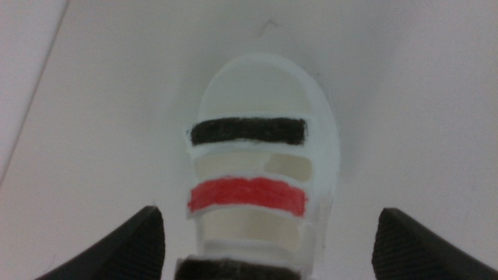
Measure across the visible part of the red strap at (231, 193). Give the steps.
Actual span ≈ 4.5 cm
Endpoints: (190, 192), (307, 197)
Span in pixels = sqrt((307 - 190)^2 + (197 - 192)^2) = 117 px
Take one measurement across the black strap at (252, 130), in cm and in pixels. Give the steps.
Actual span ≈ 4.6 cm
Endpoints: (190, 132), (306, 130)
Span in pixels = sqrt((306 - 190)^2 + (132 - 130)^2) = 116 px
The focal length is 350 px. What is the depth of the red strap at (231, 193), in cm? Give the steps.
Depth = focal length * actual span / span in pixels = 350 * 4.5 / 117 = 13.5 cm
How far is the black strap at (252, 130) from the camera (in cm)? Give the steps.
Depth = focal length * actual span / span in pixels = 350 * 4.6 / 116 = 13.9 cm
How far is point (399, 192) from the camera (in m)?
0.147
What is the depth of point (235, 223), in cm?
12.3
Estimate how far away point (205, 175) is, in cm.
13.5
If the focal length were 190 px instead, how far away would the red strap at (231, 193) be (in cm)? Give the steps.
Depth = focal length * actual span / span in pixels = 190 * 4.5 / 117 = 7.3 cm
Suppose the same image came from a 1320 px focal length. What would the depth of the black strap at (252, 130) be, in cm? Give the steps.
Depth = focal length * actual span / span in pixels = 1320 * 4.6 / 116 = 52.3 cm
